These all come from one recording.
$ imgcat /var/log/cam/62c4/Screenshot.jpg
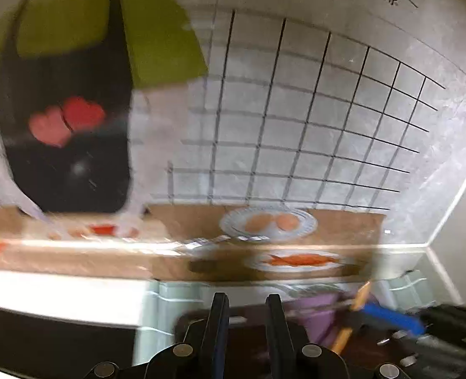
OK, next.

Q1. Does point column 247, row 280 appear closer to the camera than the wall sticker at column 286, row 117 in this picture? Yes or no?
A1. no

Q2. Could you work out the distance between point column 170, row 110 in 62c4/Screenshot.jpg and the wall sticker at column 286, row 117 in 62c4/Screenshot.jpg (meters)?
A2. approximately 0.102 m

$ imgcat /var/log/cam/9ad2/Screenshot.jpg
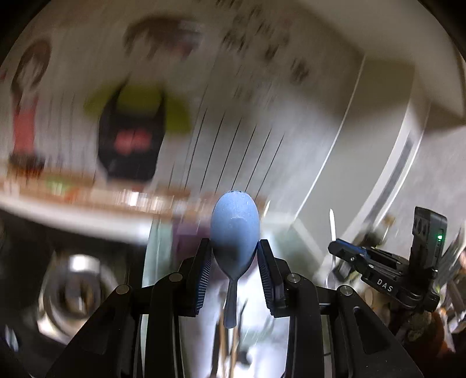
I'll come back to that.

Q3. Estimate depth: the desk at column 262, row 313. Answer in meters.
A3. approximately 0.330 m

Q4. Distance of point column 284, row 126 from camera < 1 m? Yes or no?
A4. yes

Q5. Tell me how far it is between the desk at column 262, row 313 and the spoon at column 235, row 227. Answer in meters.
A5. approximately 0.336 m

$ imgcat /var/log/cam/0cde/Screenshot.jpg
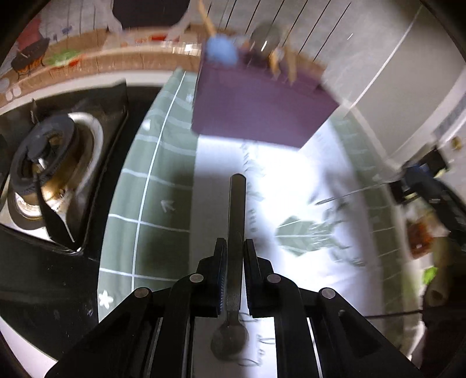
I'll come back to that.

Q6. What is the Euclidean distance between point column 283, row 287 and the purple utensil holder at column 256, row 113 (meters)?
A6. approximately 0.189 m

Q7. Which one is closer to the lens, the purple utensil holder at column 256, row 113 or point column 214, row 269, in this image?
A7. point column 214, row 269

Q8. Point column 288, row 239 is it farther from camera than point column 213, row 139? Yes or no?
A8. no

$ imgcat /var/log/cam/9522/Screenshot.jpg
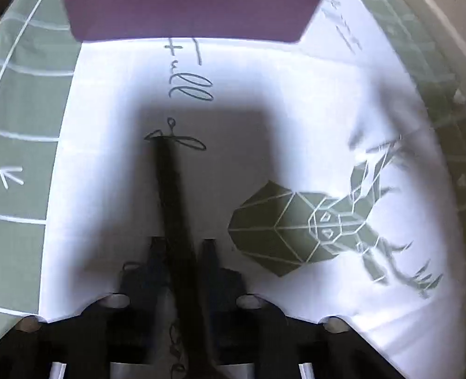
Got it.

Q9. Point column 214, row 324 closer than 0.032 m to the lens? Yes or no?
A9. no

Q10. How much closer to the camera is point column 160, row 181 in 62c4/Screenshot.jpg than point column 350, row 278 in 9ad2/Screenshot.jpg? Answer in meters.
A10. 0.189 m

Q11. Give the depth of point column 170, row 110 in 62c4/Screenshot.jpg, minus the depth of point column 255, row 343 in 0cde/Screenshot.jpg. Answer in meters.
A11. 0.087 m

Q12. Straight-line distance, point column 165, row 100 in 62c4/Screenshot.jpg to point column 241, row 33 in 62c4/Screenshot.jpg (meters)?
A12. approximately 0.085 m

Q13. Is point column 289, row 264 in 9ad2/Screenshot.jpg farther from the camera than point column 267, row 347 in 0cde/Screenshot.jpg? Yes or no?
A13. yes

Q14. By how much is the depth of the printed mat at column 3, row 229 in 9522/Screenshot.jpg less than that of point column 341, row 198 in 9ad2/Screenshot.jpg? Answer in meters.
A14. 0.335 m

